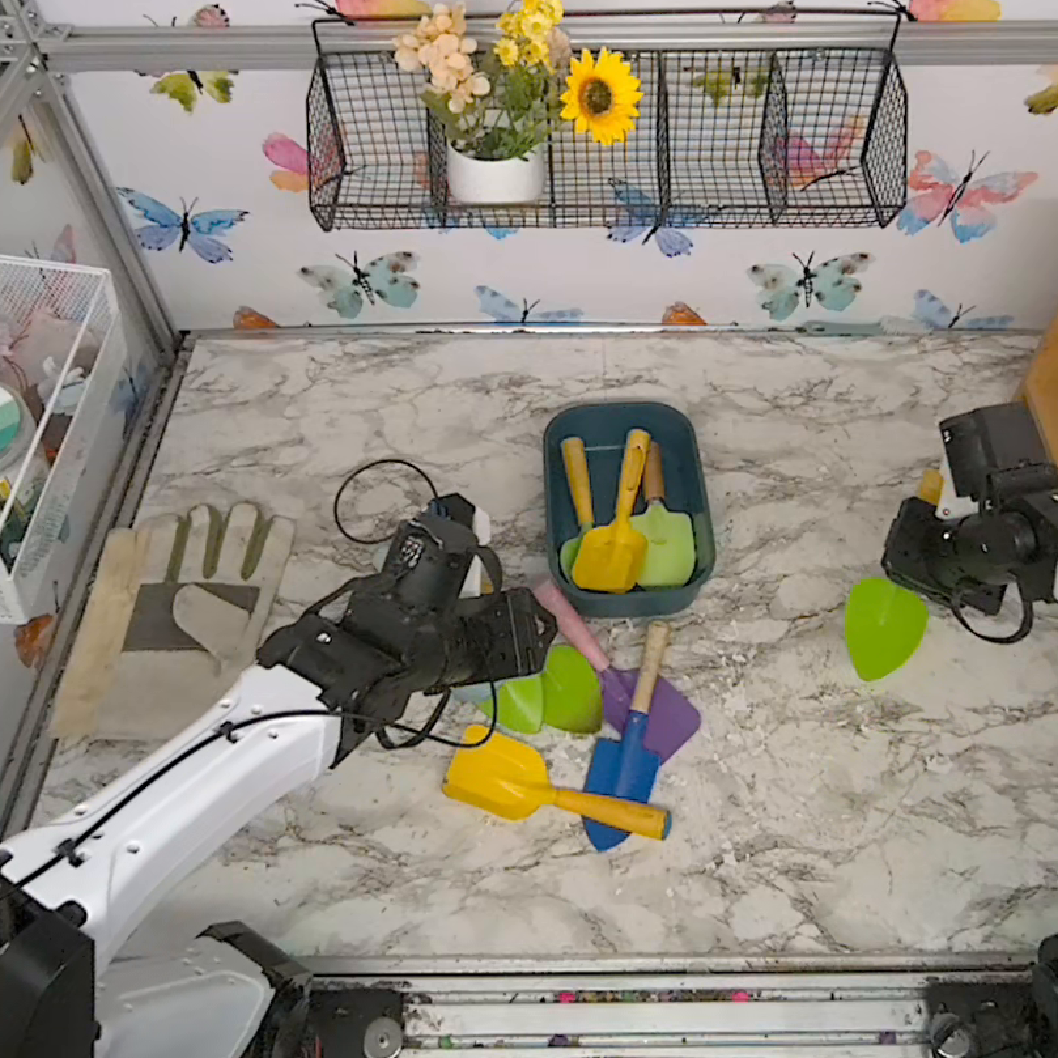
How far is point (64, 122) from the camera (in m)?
1.002
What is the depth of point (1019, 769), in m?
0.892
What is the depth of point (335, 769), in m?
0.580
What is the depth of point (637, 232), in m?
1.171
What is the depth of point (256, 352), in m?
1.232
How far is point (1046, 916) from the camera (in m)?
0.815
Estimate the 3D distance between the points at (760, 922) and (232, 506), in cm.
65.8
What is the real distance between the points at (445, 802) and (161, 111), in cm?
74.9
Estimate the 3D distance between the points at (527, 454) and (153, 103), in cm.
53.7
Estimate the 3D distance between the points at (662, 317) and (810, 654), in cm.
49.1
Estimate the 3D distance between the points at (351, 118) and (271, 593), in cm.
48.6
